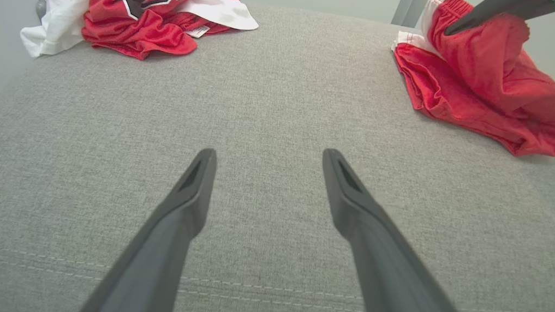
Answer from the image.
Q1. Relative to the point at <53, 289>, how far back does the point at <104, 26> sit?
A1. 10.3 centimetres

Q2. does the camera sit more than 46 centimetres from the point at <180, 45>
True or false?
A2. false

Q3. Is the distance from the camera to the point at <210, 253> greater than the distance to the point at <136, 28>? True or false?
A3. false

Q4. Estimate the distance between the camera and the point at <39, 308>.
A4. 15.5 centimetres

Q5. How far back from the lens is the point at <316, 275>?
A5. 17.7 centimetres

